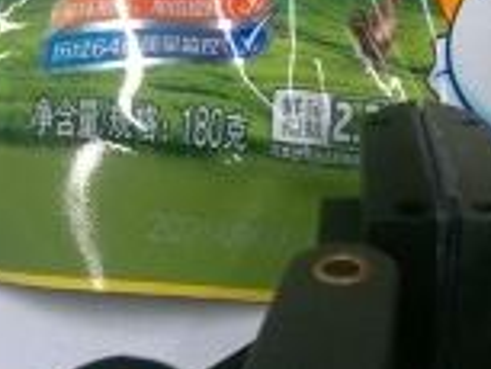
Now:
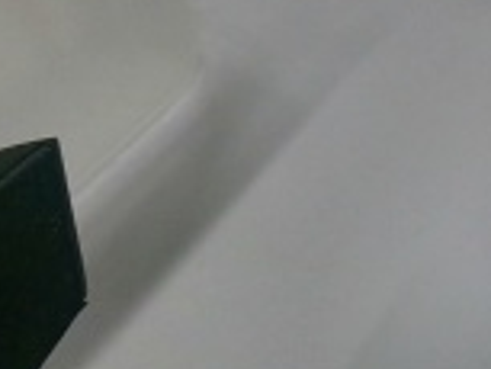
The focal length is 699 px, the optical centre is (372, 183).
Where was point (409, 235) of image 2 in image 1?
out of view
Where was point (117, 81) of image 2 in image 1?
out of view
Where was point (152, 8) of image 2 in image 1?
out of view
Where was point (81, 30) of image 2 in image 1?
out of view
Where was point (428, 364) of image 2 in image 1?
out of view
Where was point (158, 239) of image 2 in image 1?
out of view
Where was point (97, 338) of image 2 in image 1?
out of view
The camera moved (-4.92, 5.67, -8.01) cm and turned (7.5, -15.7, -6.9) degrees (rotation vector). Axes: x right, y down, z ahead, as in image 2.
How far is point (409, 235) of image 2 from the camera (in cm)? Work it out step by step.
In image 1: out of view, so can't triangulate
Estimated depth: about 16.8 cm
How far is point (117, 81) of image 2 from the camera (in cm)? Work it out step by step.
In image 1: out of view, so can't triangulate
Estimated depth: about 17.9 cm
